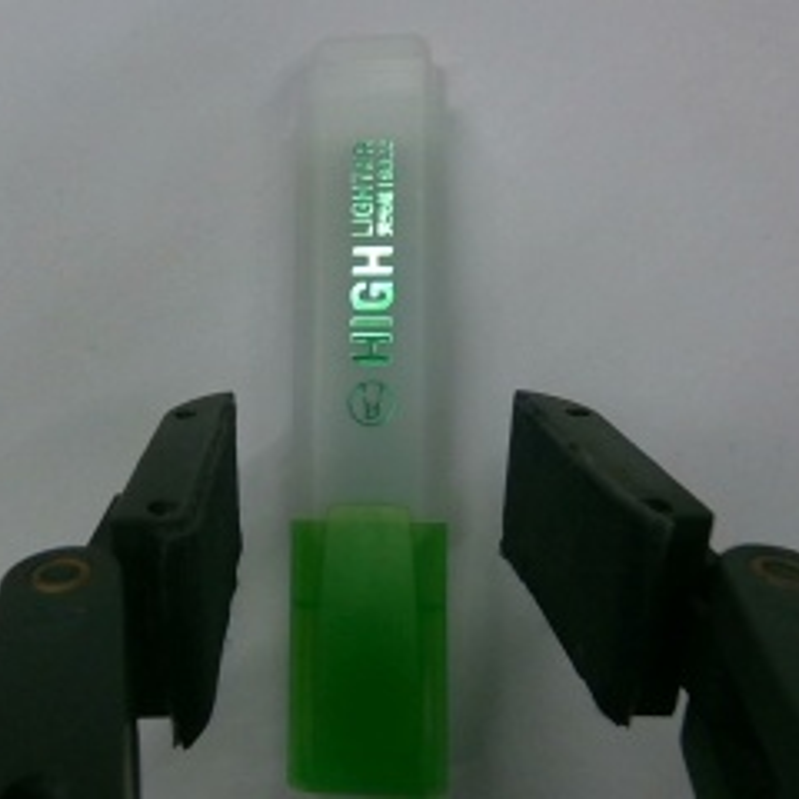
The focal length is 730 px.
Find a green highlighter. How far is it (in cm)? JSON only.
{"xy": [367, 740], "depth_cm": 10.6}
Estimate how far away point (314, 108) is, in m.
0.125
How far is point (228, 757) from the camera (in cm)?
12.0
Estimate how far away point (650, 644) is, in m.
0.073
